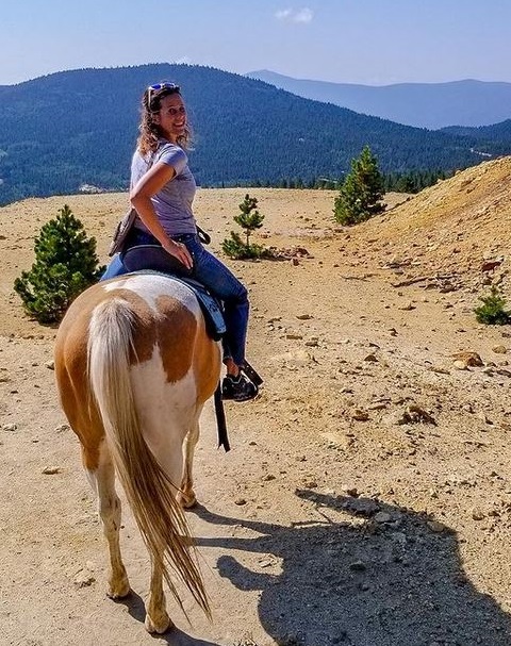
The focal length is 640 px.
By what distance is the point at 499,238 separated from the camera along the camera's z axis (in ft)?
44.6

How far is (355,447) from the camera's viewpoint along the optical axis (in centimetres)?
566

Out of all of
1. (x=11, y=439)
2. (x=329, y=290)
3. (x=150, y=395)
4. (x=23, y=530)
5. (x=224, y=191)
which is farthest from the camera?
(x=224, y=191)

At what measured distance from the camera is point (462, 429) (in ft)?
19.9

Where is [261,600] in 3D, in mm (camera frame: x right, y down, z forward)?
(36, 1691, 3889)

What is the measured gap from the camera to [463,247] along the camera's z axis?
46.1 ft

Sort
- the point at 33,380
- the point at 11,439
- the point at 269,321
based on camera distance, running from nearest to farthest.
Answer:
the point at 11,439 < the point at 33,380 < the point at 269,321

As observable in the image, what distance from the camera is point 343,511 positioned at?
15.8 feet

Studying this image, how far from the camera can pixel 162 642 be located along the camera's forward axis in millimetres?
3578

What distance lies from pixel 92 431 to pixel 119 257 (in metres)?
1.23

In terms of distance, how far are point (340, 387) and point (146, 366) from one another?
406 cm

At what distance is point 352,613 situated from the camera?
3734 millimetres

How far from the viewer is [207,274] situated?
4070mm

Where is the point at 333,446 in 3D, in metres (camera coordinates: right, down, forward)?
(0.70, 1.10, 5.70)

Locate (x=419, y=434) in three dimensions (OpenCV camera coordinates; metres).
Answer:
(1.51, 1.03, 5.88)

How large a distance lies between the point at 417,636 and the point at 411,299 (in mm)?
8712

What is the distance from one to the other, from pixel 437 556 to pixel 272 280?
9.64 m

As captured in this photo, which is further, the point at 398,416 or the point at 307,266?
the point at 307,266

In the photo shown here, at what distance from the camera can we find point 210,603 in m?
3.85

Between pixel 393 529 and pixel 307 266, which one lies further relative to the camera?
pixel 307 266

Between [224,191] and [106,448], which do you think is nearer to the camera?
[106,448]

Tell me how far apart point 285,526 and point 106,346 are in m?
2.38

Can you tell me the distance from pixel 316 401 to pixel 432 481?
5.70 feet
